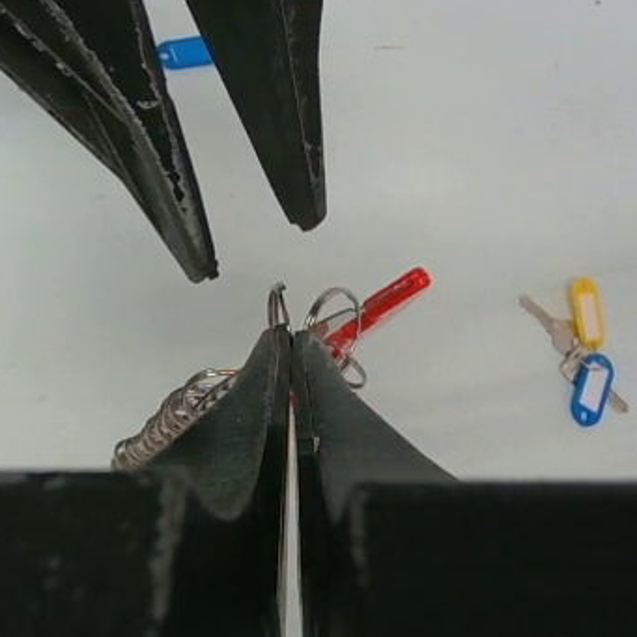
**To line up with the blue tag located at [594, 380], should the gripper slide right or left?**
right

**For horizontal centring in the photo, must the yellow tag located at [585, 299] travel left or right?**
left

